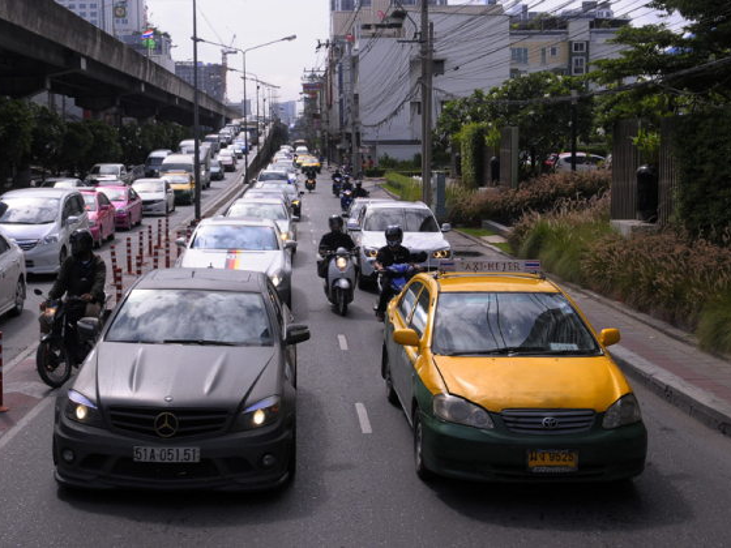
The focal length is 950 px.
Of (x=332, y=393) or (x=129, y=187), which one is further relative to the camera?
(x=129, y=187)

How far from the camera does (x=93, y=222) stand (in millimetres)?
25964

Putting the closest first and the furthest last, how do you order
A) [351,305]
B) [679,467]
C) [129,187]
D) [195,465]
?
[195,465] → [679,467] → [351,305] → [129,187]

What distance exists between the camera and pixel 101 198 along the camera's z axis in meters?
27.8

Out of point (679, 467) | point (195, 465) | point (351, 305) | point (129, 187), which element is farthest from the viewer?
point (129, 187)

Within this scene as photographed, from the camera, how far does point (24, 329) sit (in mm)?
14271

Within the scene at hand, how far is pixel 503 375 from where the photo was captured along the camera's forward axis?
284 inches

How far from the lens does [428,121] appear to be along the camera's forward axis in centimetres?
3038

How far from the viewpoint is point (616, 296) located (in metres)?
16.3

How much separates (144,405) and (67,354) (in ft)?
13.8

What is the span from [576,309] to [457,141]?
3950 centimetres

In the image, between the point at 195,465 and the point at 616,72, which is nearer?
the point at 195,465

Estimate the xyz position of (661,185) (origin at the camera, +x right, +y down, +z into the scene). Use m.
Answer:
(5.74, -1.71, 18.33)

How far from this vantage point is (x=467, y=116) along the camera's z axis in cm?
5603

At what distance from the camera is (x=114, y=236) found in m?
28.3

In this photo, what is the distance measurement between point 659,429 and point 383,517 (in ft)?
12.1

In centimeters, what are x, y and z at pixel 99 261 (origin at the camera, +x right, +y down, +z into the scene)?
(-310, -14, 1105)

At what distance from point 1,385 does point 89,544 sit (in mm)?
4022

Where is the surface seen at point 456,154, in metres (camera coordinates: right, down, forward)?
(4.84, -6.37, 50.41)

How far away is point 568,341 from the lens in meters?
7.92

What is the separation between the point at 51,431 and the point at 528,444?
4.56 m

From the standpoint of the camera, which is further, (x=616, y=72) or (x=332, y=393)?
(x=616, y=72)

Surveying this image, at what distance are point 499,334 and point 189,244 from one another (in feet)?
29.0
